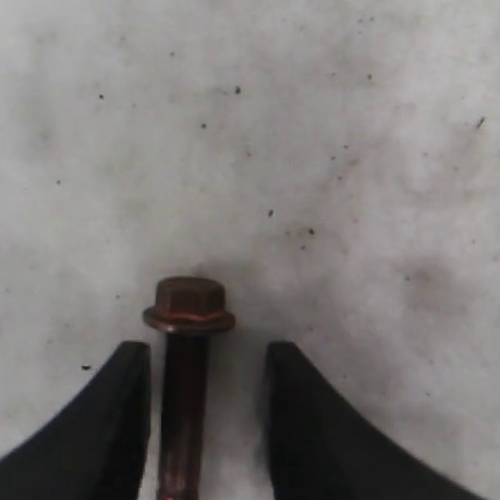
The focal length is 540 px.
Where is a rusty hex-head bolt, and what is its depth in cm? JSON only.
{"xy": [184, 381], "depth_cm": 11.6}
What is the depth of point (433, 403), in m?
0.116
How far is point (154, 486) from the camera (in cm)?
12.8
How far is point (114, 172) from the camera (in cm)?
12.8
